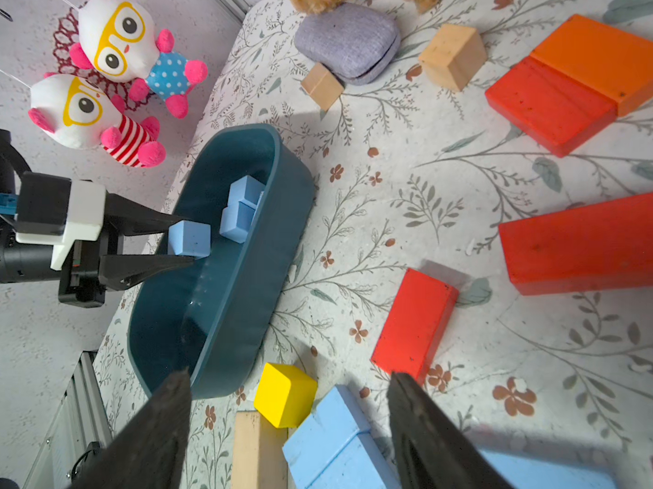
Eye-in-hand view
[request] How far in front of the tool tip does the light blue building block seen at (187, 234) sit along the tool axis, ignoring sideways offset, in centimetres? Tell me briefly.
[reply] Around 18.1 cm to go.
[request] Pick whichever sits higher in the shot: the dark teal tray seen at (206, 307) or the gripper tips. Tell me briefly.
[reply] The dark teal tray seen at (206, 307) is higher in the shot.
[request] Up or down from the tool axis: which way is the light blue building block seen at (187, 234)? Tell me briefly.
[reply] Move down.
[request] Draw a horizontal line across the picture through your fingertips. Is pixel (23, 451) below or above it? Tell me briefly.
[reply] In the picture, pixel (23, 451) is below the fingertips.
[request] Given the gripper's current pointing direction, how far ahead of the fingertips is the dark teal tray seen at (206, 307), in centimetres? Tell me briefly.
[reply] About 21.9 cm, forward only.
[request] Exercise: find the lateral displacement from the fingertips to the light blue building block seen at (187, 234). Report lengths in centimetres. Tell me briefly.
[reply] Best guess: 9.5 cm left.
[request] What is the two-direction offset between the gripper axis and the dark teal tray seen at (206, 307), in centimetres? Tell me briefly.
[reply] Shift 10.2 cm left and 16.5 cm down.
